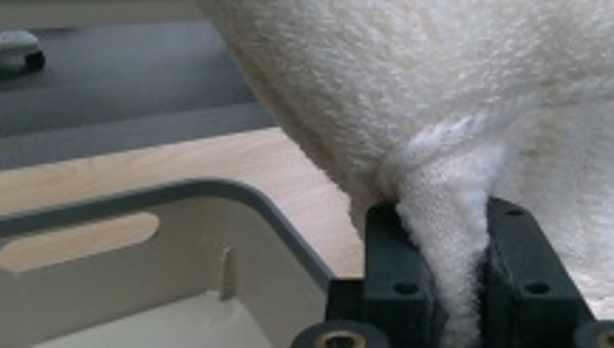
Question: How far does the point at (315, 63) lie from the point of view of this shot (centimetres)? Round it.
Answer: 9

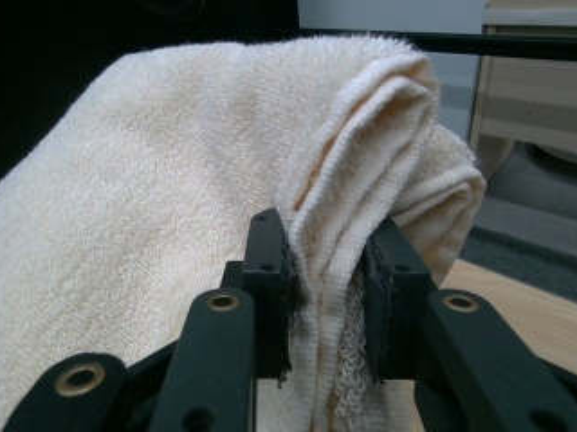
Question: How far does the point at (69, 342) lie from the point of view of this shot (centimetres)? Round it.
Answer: 11

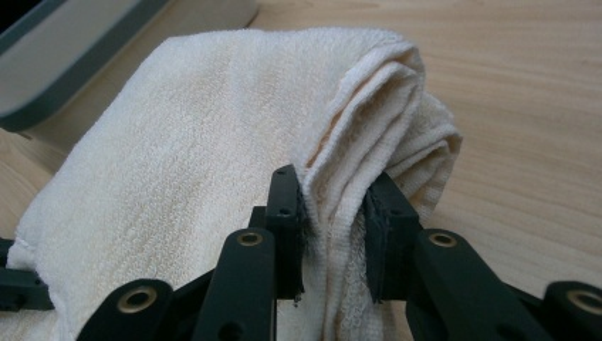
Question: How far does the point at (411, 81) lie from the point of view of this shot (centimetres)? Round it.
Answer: 9

